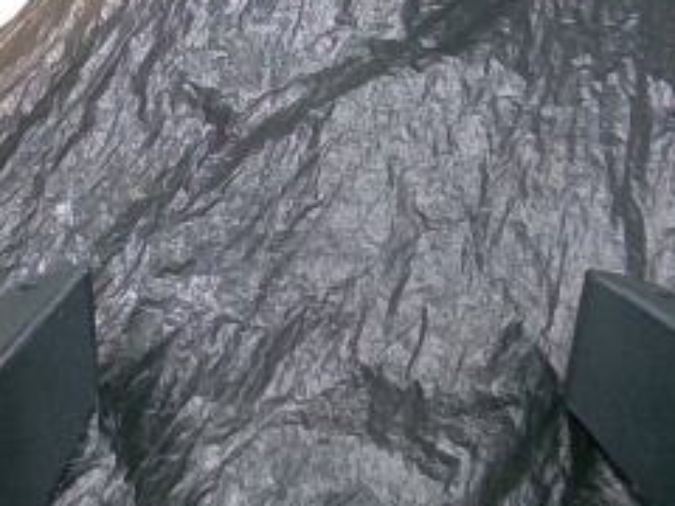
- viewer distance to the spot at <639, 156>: 13 cm
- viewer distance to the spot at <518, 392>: 10 cm
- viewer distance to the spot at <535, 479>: 9 cm
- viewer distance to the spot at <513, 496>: 9 cm
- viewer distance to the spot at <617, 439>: 9 cm
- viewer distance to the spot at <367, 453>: 9 cm
